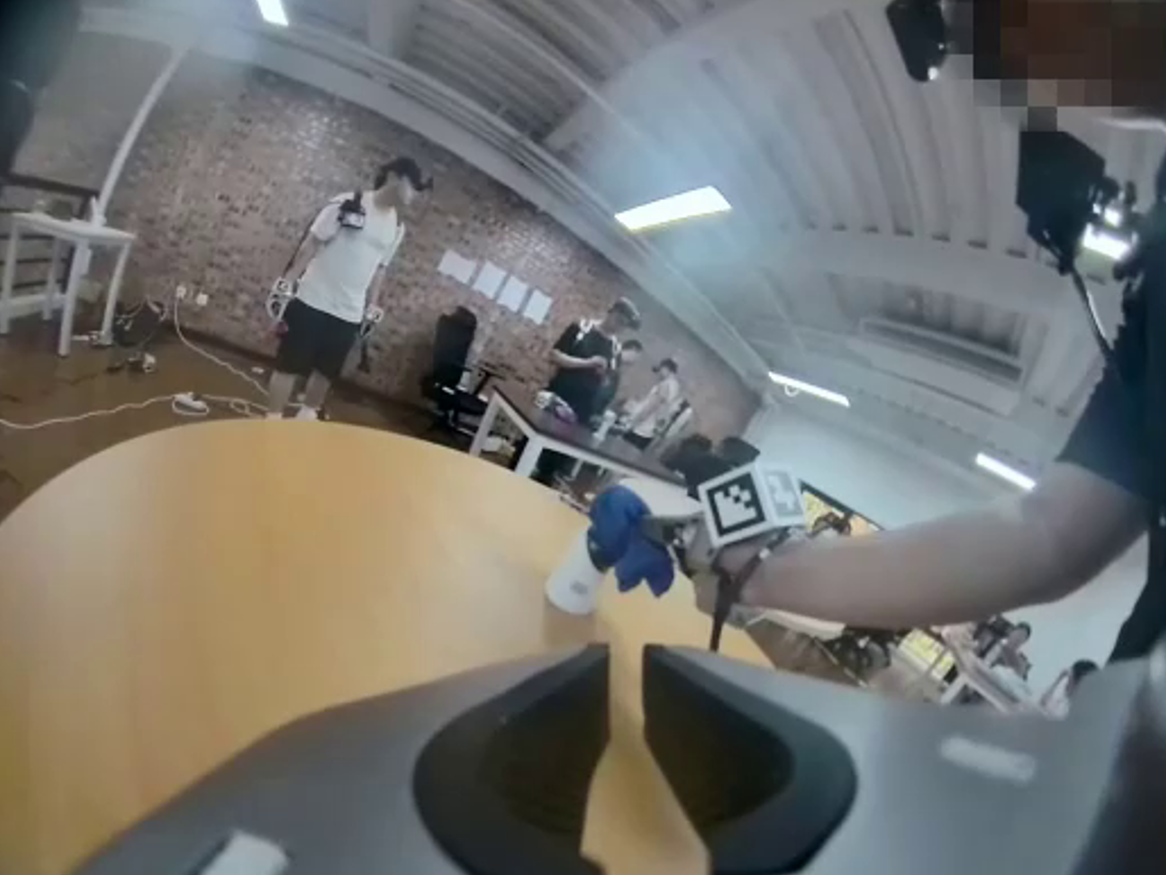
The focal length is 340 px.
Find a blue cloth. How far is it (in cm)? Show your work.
Pixel: (618, 545)
Opposite edges: (602, 495), (643, 581)
Apparent size = √((643 - 602)² + (581 - 495)²) = 95 px
Actual size ≈ 12.2 cm
Depth = focal length · actual size / apparent size = 340 · 12.2 / 95 = 43.7 cm
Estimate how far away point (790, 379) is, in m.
3.918
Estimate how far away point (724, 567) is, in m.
0.321
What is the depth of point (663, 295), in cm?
372.1
